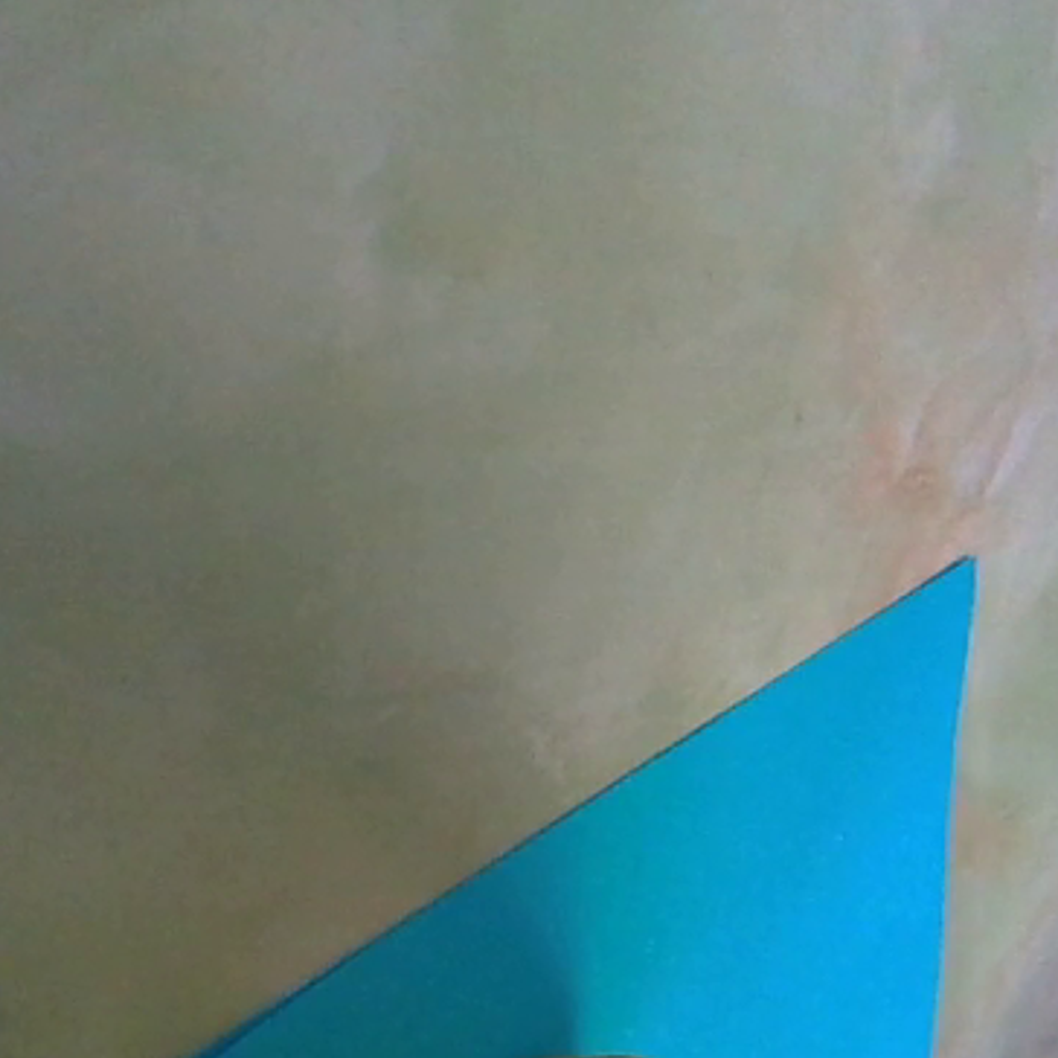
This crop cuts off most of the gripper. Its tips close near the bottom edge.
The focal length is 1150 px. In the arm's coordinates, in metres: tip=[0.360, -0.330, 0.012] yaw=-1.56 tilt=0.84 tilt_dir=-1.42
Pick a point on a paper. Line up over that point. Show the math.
Paper: at (748, 893)
Where the gripper would land: (585, 1045)
Offset right in the image ~ 0.022 m
Offset up in the image ~ 0.005 m
Image right, in the arm's axes = (cos(yaw), sin(yaw)) = (cos(-1.56), sin(-1.56)) = (0.011, -1.000)
Image up, in the arm's axes = (-sin(yaw), cos(yaw)) = (1.000, 0.011)
Move = offset right * image right + offset up * image up = 0.022 * (0.011, -1.000) + 0.005 * (1.000, 0.011) = (0.005, -0.022) m
Target = tip + move = (0.360, -0.330) + (0.005, -0.022) = (0.365, -0.352) m
Length of the move = sqrt(0.005**2 + (-0.022)**2) = 0.023 m
Already lined up (within 0.02 m)? 0.023 >= 0.02, so no
